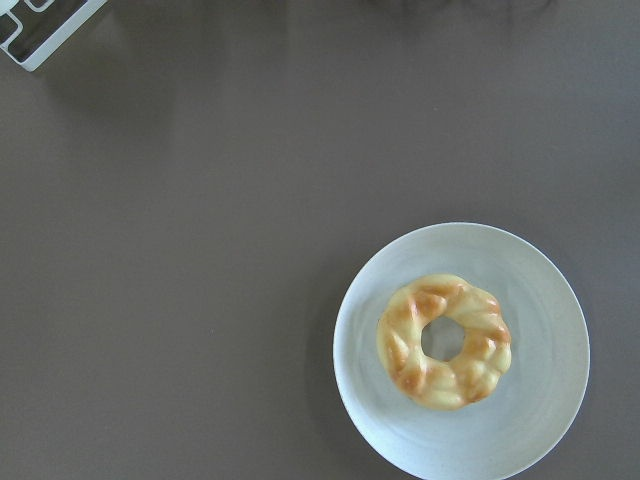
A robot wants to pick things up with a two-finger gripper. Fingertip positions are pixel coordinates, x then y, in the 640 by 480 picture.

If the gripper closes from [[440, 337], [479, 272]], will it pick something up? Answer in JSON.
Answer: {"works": true}

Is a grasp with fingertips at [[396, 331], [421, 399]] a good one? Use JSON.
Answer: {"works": false, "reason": "too_narrow"}

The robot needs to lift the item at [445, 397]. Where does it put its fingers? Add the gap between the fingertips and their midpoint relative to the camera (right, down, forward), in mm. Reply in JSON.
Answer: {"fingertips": [[410, 412], [436, 341]], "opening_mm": 59, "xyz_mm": [82, 107, 372]}

